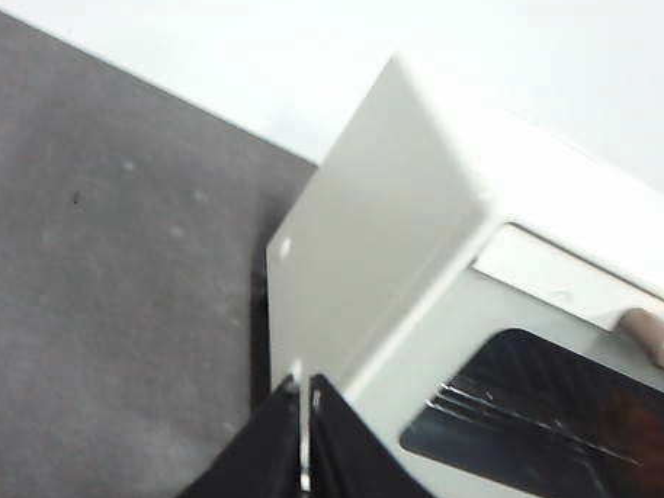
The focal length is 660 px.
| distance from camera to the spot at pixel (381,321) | 291 millimetres. |
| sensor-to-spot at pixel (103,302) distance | 396 millimetres. |
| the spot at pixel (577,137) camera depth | 759 millimetres. |
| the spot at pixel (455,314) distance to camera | 278 millimetres. |
